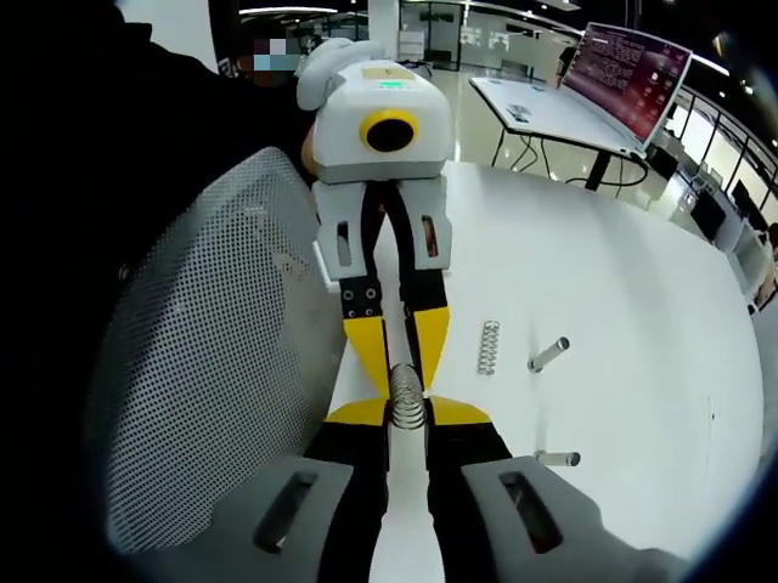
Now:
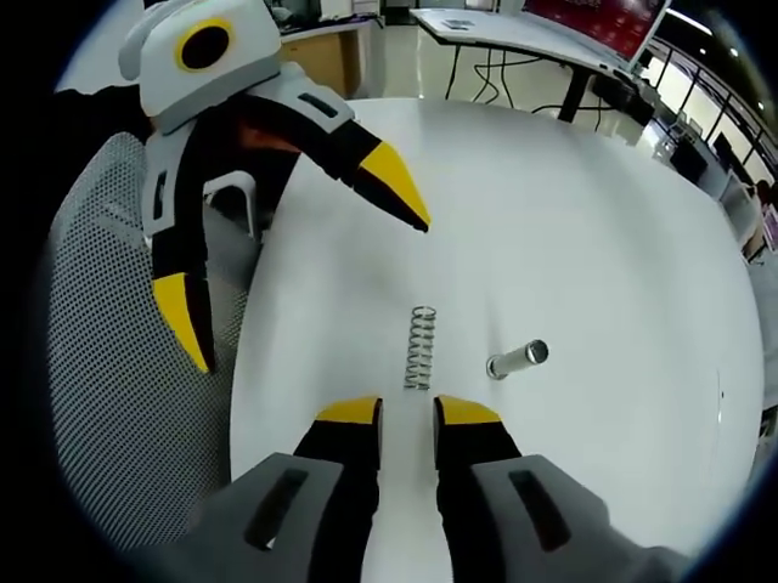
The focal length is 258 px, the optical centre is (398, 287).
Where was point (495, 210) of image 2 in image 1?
[536, 264]
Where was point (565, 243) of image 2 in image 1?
[582, 289]
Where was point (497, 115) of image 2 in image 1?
[539, 186]
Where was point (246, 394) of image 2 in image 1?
[356, 373]
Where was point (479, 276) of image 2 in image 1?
[525, 306]
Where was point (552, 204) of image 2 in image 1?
[575, 261]
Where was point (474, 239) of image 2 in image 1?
[522, 283]
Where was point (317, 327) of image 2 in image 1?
hidden
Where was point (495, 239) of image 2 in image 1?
[535, 284]
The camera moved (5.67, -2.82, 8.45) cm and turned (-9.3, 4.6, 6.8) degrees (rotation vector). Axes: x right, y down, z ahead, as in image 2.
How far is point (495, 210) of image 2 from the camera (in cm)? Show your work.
In image 1: (536, 264)
Lens distortion: too large to triangulate
Depth by eye: about 20.8 cm
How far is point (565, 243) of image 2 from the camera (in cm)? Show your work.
In image 1: (582, 289)
Lens distortion: too large to triangulate
Depth by eye: about 19.2 cm
